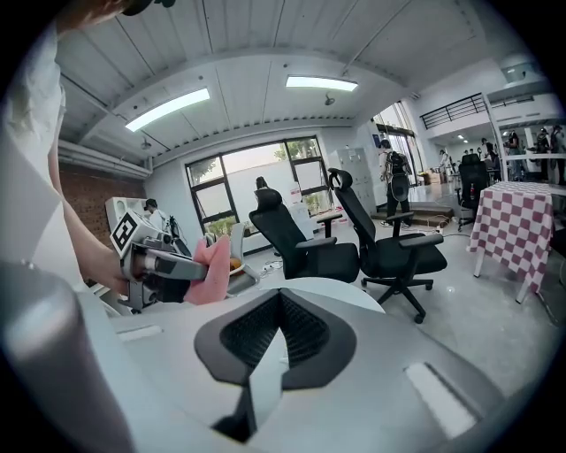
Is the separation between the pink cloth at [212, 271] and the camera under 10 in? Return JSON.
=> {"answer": true}
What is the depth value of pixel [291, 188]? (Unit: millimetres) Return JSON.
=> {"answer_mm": 2825}
